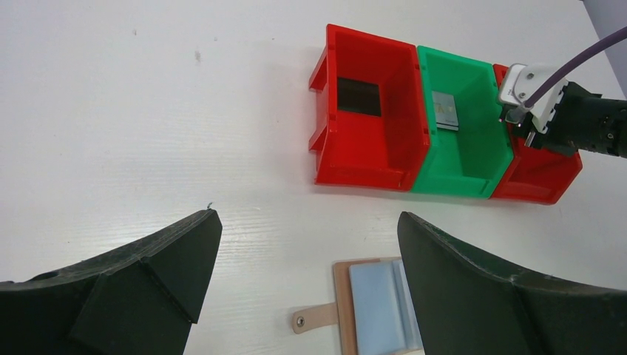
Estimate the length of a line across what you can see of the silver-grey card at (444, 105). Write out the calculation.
Physical size ≈ 5.9 cm
Edge pixels: (442, 92), (448, 130)
Apparent size = √((448 − 442)² + (130 − 92)²) = 38 px
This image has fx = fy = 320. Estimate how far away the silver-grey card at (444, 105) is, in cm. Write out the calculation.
Depth = focal length × physical size / apparent size = 320 × 5.9 / 38 = 49.7 cm
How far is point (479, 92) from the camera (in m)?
0.436
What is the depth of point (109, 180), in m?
0.314
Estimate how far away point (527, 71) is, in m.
0.317
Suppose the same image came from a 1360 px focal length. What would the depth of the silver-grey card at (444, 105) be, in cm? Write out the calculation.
Depth = focal length × physical size / apparent size = 1360 × 5.9 / 38 = 211.2 cm
